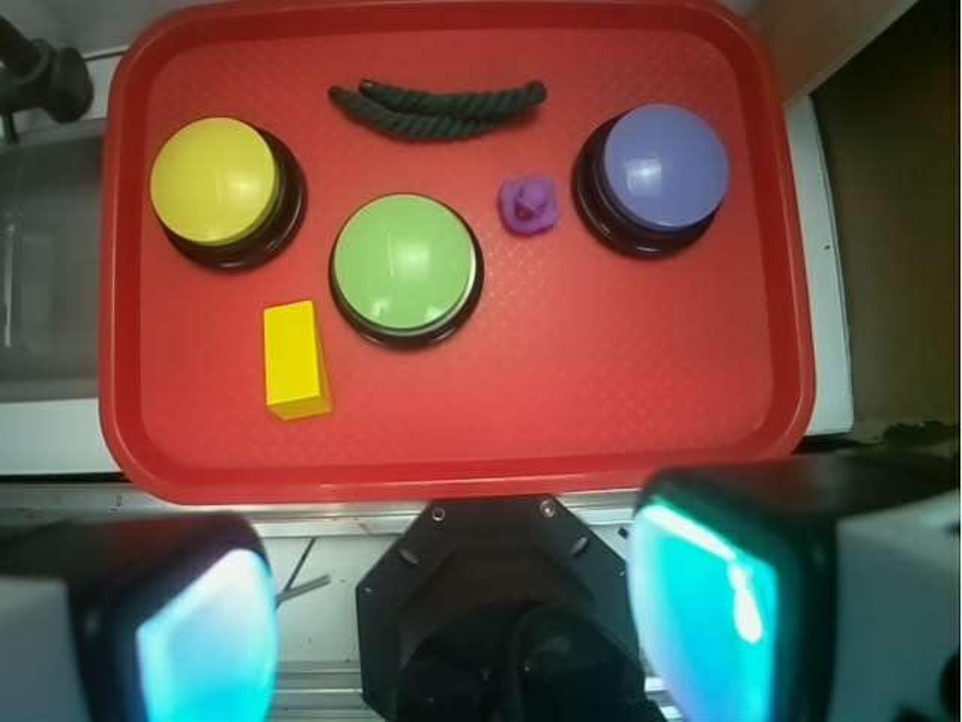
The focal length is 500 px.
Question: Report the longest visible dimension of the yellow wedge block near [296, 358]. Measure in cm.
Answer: roughly 6.2cm

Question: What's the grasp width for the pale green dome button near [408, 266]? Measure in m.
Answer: roughly 0.080m

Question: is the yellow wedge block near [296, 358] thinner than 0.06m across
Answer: yep

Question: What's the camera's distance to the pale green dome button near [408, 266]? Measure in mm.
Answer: roughly 257mm

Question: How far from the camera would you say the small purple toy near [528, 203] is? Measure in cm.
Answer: roughly 26.5cm

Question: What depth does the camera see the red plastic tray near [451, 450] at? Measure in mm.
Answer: roughly 279mm

